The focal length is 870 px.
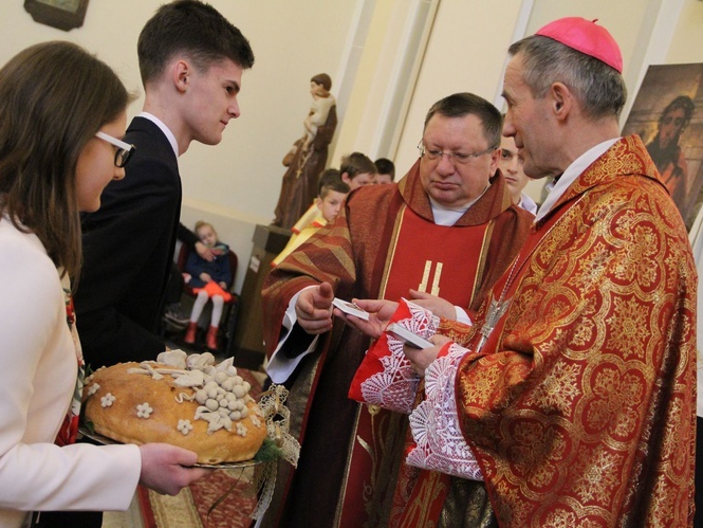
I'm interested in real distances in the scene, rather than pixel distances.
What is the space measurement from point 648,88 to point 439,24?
311cm

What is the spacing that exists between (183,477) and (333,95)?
10781mm

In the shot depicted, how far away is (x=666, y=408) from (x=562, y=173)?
2.30ft

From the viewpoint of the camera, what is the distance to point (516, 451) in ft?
6.58

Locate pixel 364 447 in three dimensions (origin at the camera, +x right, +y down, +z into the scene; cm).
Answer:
(5, 66, 317)

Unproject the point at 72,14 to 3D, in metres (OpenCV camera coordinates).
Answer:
(-3.76, -3.37, 11.70)

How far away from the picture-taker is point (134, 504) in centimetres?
471

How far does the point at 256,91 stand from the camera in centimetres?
1248

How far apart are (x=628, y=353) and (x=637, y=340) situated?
40 millimetres

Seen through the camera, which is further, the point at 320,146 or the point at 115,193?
the point at 320,146

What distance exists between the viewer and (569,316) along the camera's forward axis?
1980mm

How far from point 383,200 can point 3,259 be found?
7.19 feet

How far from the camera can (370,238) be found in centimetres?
340

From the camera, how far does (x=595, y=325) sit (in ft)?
6.44

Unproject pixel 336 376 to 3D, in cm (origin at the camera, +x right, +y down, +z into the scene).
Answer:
(-6, 42, 326)

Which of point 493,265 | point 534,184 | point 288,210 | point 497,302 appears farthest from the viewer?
point 288,210

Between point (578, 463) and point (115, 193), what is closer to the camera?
point (578, 463)

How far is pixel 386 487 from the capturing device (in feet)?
10.3

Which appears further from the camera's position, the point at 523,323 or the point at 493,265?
the point at 493,265

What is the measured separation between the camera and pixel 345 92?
1227 cm

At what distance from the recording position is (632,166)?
2213 millimetres

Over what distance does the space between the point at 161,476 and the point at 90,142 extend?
0.65 metres

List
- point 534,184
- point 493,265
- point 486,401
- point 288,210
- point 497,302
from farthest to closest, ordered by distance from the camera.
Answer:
point 288,210
point 534,184
point 493,265
point 497,302
point 486,401
